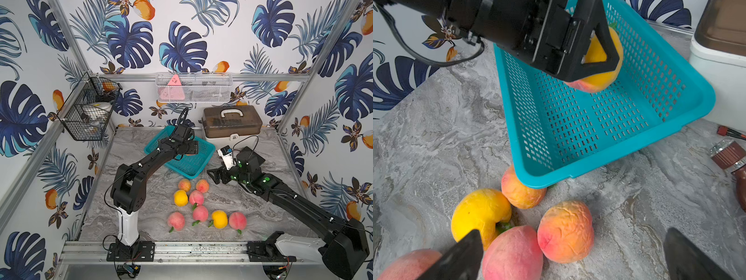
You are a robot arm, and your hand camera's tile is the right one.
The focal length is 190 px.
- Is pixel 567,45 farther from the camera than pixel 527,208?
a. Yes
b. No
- b
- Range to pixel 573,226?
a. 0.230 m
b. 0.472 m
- a
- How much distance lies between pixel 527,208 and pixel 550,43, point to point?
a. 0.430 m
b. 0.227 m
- b
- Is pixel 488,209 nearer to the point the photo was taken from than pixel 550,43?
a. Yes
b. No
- b
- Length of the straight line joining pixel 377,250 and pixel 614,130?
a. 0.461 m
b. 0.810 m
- a
